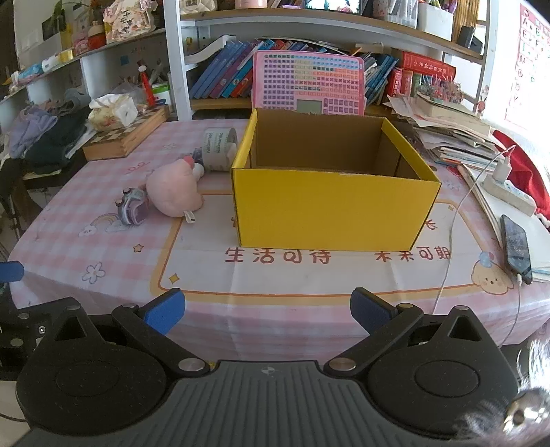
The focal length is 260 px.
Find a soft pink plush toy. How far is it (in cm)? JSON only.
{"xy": [175, 192], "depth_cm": 34.4}
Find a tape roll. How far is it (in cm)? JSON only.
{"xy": [220, 148], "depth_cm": 42.6}
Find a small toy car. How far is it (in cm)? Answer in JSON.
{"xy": [132, 206], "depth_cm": 35.8}
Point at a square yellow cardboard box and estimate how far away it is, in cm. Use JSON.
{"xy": [334, 210], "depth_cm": 28.6}
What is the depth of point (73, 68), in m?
0.806
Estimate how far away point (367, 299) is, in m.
0.110
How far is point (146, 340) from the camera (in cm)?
6.3
